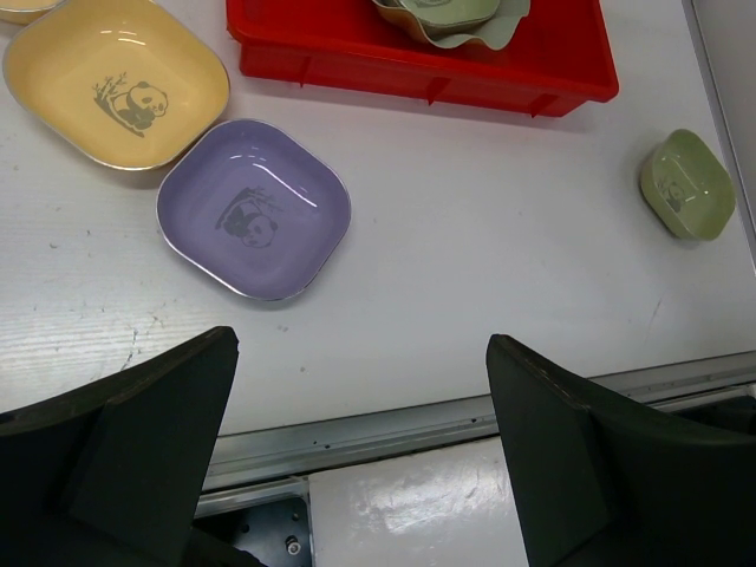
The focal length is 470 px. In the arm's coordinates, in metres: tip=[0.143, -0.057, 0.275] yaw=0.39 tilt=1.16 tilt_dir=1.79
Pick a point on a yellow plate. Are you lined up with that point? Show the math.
Yellow plate: pixel (111, 71)
Where the gripper would land if lowered vertically: (251, 378)
Offset right in the picture ~ -0.139 m
Offset up in the picture ~ 0.256 m
Picture right, in the arm's axes = (cos(yaw), sin(yaw)) = (cos(0.39), sin(0.39)) = (0.925, 0.380)
Picture up, in the arm's axes = (-sin(yaw), cos(yaw)) = (-0.380, 0.925)
Move = offset right * picture right + offset up * picture up = -0.139 * (0.925, 0.380) + 0.256 * (-0.380, 0.925) = (-0.226, 0.184) m
Goal = tip + move = (0.143, -0.057) + (-0.226, 0.184) = (-0.083, 0.127) m
Distance to move = sqrt((-0.226)**2 + 0.184**2) = 0.291 m
Lined up (within 0.02 m)? 0.291 >= 0.02, so no
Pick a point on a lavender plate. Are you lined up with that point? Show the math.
Lavender plate: pixel (253, 209)
Where the gripper would land if lowered vertically: (251, 378)
Offset right in the picture ~ -0.010 m
Offset up in the picture ~ 0.150 m
Picture right, in the arm's axes = (cos(yaw), sin(yaw)) = (cos(0.39), sin(0.39)) = (0.925, 0.380)
Picture up, in the arm's axes = (-sin(yaw), cos(yaw)) = (-0.380, 0.925)
Move = offset right * picture right + offset up * picture up = -0.010 * (0.925, 0.380) + 0.150 * (-0.380, 0.925) = (-0.066, 0.135) m
Goal = tip + move = (0.143, -0.057) + (-0.066, 0.135) = (0.077, 0.078) m
Distance to move = sqrt((-0.066)**2 + 0.135**2) = 0.150 m
Lined up (within 0.02 m)? 0.150 >= 0.02, so no
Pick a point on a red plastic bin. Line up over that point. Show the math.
Red plastic bin: pixel (363, 58)
Where the gripper would land if lowered vertically: (251, 378)
Offset right in the picture ~ 0.067 m
Offset up in the picture ~ 0.283 m
Picture right, in the arm's axes = (cos(yaw), sin(yaw)) = (cos(0.39), sin(0.39)) = (0.925, 0.380)
Picture up, in the arm's axes = (-sin(yaw), cos(yaw)) = (-0.380, 0.925)
Move = offset right * picture right + offset up * picture up = 0.067 * (0.925, 0.380) + 0.283 * (-0.380, 0.925) = (-0.046, 0.287) m
Goal = tip + move = (0.143, -0.057) + (-0.046, 0.287) = (0.097, 0.230) m
Distance to move = sqrt((-0.046)**2 + 0.287**2) = 0.291 m
Lined up before moving (within 0.02 m)? 0.291 >= 0.02, so no
